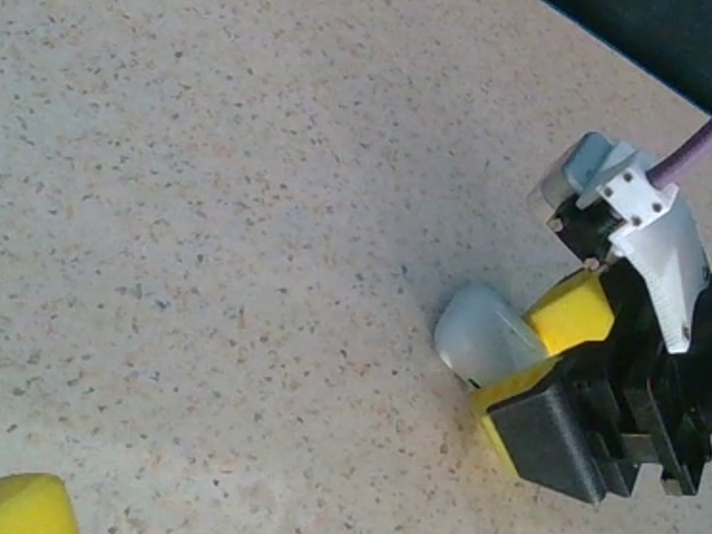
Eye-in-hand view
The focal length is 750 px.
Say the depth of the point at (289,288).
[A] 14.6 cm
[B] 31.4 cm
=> [B]
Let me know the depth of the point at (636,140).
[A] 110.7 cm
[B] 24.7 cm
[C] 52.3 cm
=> [C]
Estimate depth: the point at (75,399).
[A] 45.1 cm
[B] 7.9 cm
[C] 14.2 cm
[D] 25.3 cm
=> [D]
